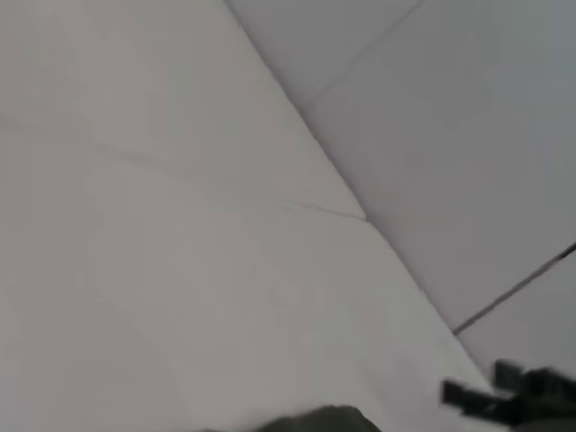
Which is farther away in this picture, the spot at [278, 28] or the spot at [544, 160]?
spot at [278, 28]
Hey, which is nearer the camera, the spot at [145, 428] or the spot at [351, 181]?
spot at [145, 428]
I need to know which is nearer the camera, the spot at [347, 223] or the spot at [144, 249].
spot at [144, 249]
